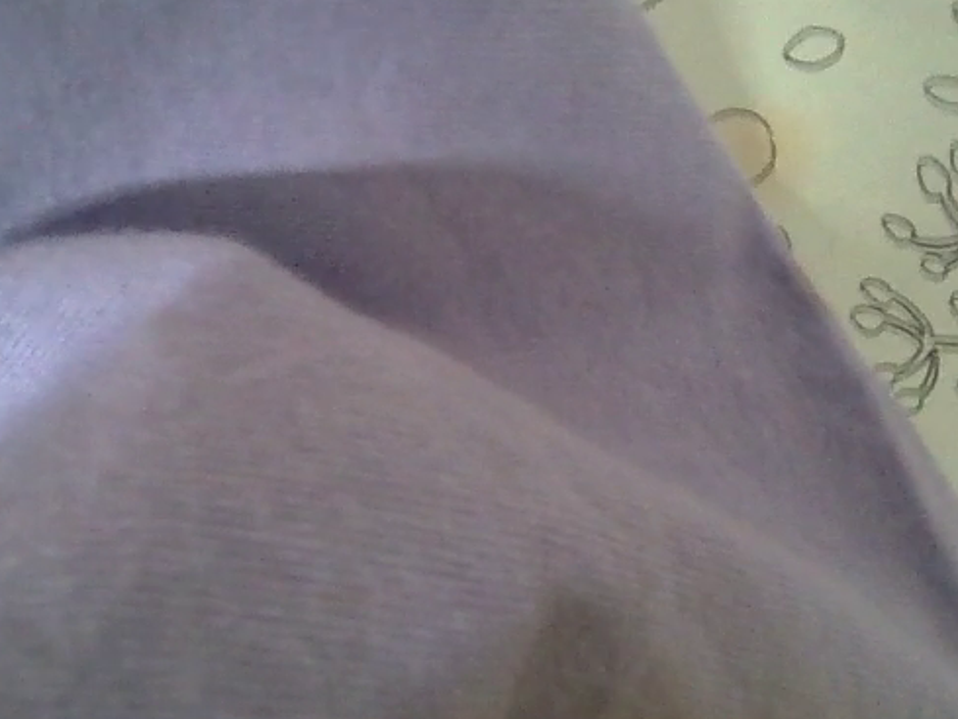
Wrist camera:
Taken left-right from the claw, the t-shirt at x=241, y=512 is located 13 millimeters left.
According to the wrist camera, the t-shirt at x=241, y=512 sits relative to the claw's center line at 37 millimeters up.
